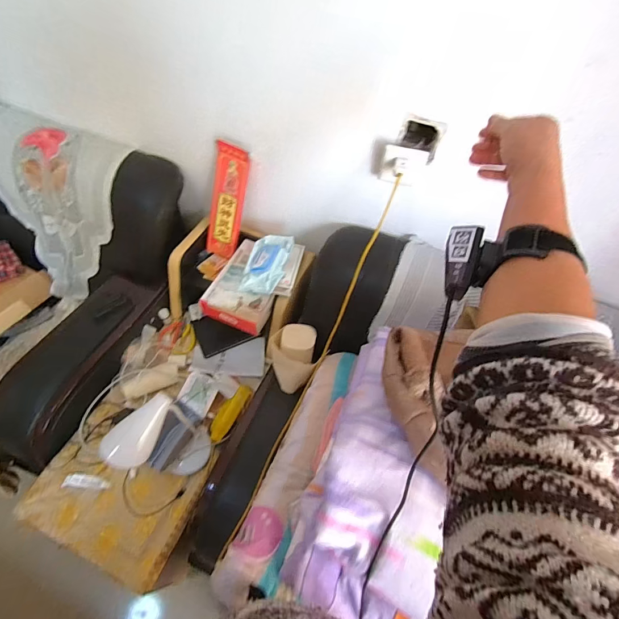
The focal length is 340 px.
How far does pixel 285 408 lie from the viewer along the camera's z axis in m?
0.83

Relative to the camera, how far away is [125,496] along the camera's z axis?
0.81 m

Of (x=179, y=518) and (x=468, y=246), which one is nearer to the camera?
(x=468, y=246)

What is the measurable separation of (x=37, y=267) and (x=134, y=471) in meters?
0.75

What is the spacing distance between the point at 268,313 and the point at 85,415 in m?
0.56

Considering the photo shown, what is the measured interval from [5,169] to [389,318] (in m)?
1.24

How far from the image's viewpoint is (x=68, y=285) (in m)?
1.11

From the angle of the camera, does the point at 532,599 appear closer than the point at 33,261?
Yes

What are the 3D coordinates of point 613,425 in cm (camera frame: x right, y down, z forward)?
(17.7, 6.8, 21.0)

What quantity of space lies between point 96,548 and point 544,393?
948 mm

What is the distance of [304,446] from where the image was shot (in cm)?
67.7

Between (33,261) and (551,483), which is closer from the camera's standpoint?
(551,483)

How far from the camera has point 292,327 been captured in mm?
863

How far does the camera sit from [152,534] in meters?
0.77

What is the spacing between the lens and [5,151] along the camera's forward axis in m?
1.02

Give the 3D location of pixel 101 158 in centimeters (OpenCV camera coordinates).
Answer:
(-58.9, -42.4, 94.4)

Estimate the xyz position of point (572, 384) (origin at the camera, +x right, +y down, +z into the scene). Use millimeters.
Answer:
(166, 48, 226)

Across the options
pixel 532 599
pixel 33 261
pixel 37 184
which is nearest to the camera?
pixel 532 599

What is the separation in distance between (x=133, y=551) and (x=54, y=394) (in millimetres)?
423

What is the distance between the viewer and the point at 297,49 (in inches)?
31.86

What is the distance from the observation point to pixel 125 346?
3.178ft

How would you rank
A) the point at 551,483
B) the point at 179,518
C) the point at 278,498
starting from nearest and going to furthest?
the point at 551,483, the point at 278,498, the point at 179,518

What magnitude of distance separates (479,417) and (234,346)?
2.899 feet
